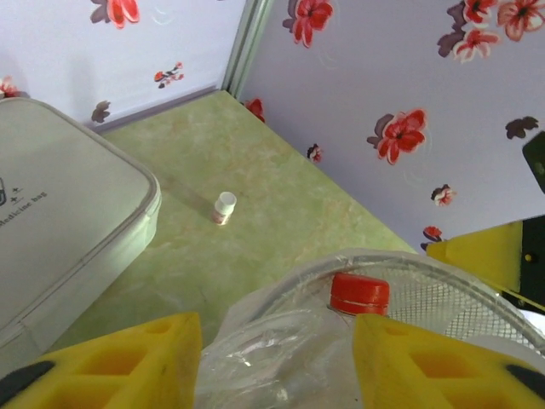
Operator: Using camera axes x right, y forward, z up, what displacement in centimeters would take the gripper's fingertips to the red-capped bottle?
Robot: (4.3, 7.3, -1.6)
